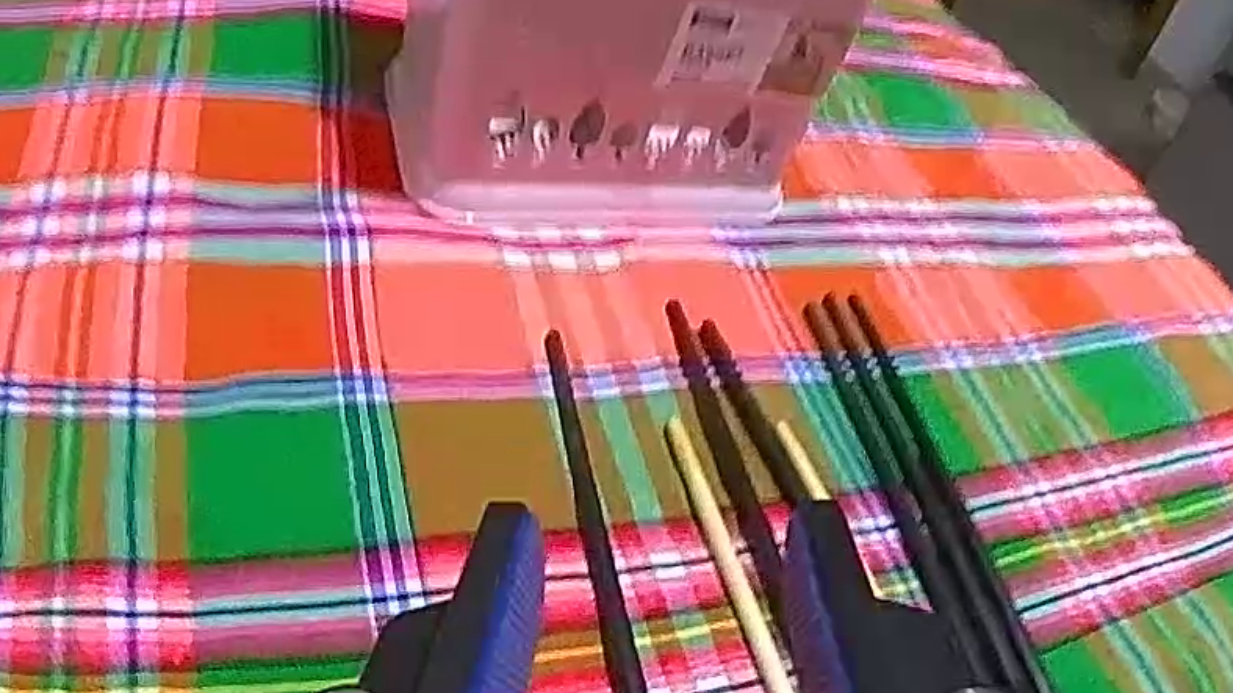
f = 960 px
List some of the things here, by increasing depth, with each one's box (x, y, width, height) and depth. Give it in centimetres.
- black chopstick: [803, 303, 214, 384]; 24.4 cm
- black chopstick: [665, 300, 135, 327]; 25.9 cm

